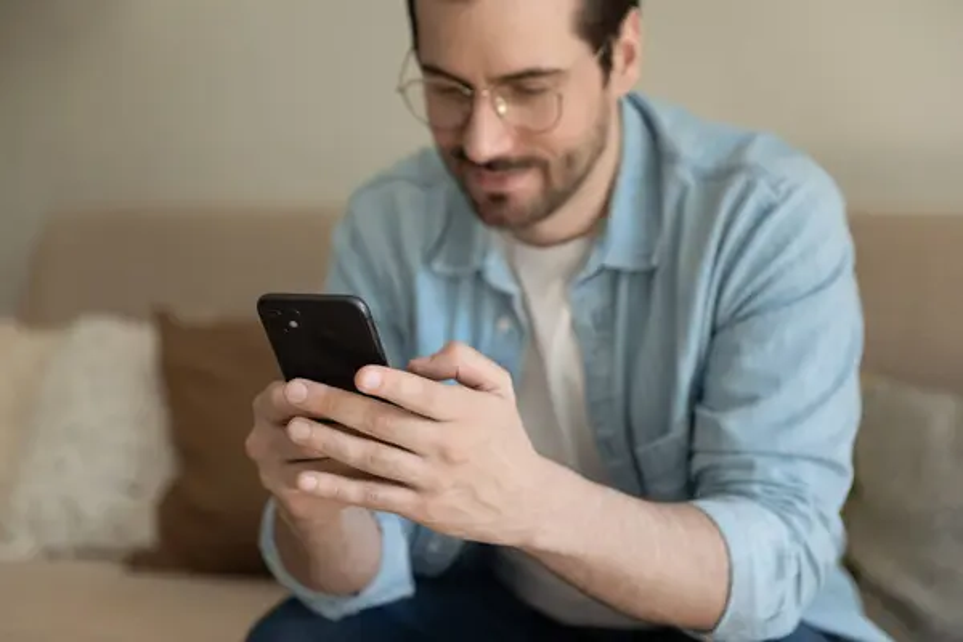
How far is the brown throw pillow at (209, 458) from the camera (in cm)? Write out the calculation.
Opposite edges: (225, 317), (201, 572)
Real span ≈ 35.4 cm
Span in pixels = √((225 − 201)² + (572 − 317)²) = 256 px
Focal length ≈ 1140 px
Distance = focal length × real span ÷ span in pixels = 1140 × 35.4 ÷ 256 = 157.6 cm
